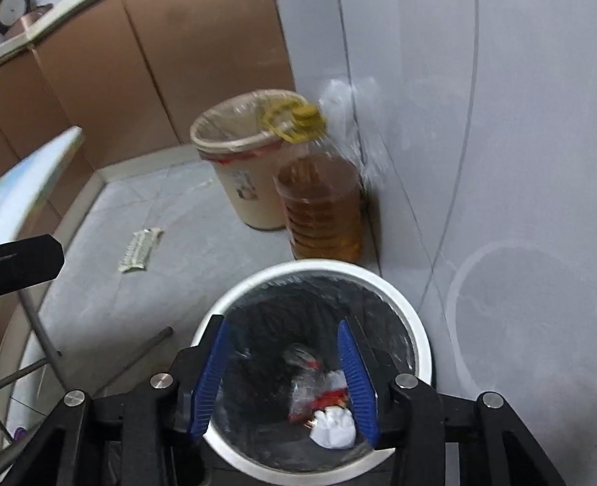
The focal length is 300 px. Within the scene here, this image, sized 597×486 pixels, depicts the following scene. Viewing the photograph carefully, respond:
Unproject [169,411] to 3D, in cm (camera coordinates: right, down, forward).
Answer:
(-3.4, 4.5, 6.6)

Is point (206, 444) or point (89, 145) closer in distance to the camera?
point (206, 444)

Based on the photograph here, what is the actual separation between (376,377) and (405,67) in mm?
291

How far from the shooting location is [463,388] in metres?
0.197

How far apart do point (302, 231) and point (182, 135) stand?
694 mm

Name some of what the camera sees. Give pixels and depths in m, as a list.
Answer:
- crumpled white paper [332, 431]: 0.334 m

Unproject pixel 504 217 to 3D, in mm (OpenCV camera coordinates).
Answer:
(113, -14, 137)

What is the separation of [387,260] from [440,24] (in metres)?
0.442

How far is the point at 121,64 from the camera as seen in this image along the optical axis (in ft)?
2.429

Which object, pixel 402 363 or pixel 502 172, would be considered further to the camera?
pixel 402 363

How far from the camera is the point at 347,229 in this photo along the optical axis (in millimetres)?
560

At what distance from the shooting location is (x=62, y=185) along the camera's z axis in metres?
0.873

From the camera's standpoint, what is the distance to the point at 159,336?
1.966ft

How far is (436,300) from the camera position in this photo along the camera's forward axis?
0.886ft

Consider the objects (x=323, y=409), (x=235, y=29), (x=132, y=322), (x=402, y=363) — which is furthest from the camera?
(x=235, y=29)

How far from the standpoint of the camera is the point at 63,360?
23.03 inches

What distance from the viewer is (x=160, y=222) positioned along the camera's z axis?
87.3 centimetres

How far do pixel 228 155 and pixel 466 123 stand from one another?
1.593ft
